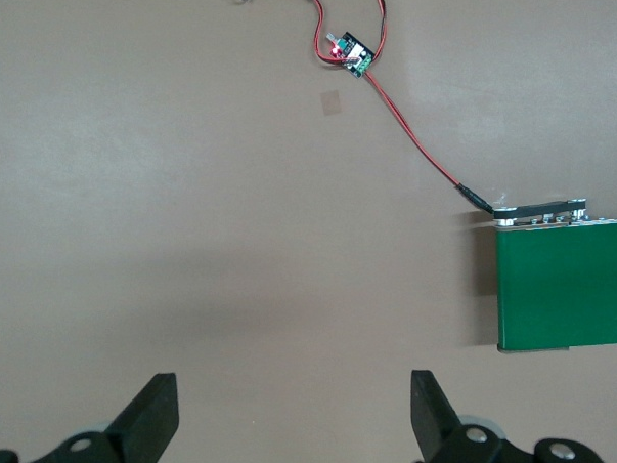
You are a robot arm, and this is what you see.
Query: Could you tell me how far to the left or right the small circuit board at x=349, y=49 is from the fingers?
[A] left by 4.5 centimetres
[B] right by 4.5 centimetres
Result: [B]
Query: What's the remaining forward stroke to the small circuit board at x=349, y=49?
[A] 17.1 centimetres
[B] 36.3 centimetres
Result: [B]
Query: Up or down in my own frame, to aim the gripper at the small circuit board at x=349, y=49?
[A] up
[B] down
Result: [A]
